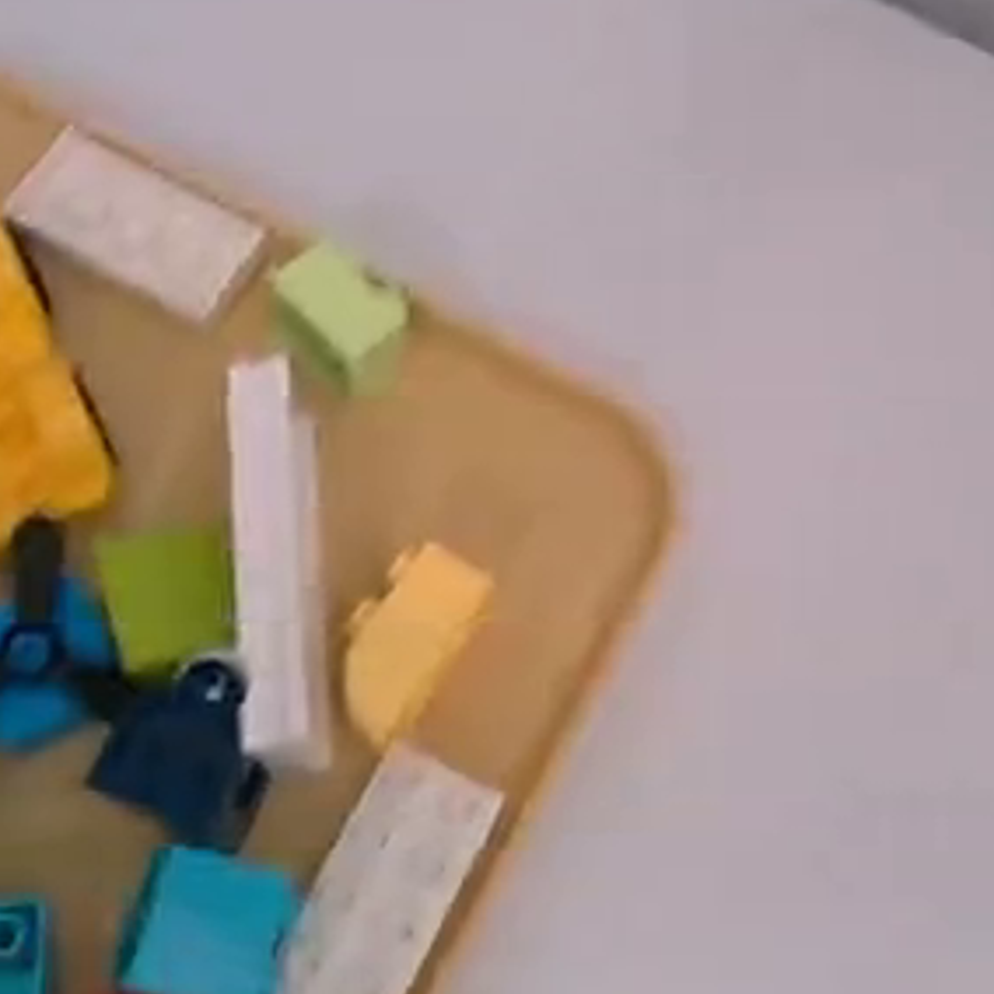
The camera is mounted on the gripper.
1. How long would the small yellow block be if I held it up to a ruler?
Probably 4.8 centimetres.
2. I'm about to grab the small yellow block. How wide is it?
About 2.7 centimetres across.
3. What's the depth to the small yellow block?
Close to 32.8 centimetres.
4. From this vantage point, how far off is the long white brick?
Roughly 32.1 centimetres.
